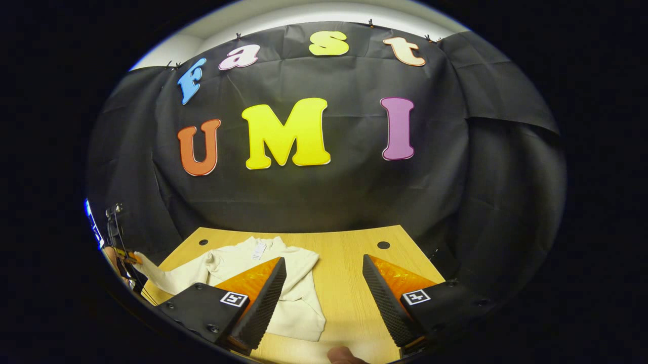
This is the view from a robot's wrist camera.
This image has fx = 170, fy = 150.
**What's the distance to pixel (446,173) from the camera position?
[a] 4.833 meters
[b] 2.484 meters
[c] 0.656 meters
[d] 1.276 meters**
[c]

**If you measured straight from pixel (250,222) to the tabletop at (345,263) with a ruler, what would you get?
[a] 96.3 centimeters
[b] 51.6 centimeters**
[b]

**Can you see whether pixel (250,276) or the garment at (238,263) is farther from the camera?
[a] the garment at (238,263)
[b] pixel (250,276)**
[a]

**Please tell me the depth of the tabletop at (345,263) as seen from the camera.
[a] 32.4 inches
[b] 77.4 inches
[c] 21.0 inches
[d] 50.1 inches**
[c]

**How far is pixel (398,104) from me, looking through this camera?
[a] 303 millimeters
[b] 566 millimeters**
[b]

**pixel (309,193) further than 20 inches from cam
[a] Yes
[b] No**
[a]

